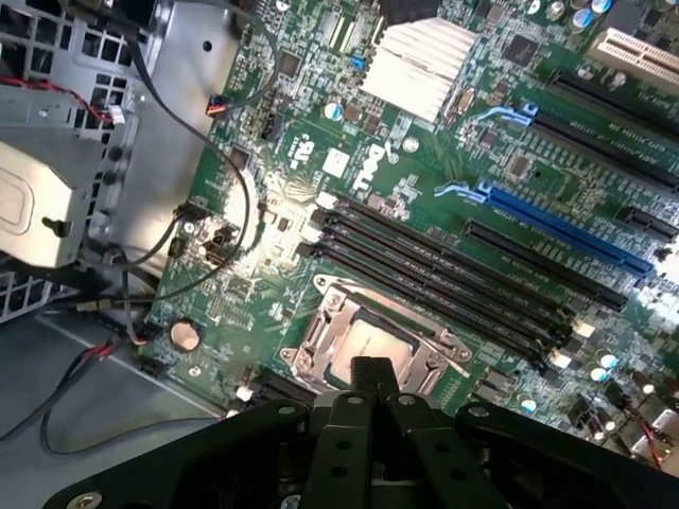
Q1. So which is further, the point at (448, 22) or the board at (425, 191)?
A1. the board at (425, 191)

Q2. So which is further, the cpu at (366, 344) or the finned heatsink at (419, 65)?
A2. the cpu

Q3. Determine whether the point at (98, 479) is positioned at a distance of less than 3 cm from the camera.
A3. nope

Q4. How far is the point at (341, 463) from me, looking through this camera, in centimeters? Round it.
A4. ~8 cm

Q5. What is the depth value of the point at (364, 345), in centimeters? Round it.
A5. ~25 cm

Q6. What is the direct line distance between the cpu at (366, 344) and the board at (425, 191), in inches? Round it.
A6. ~4 in

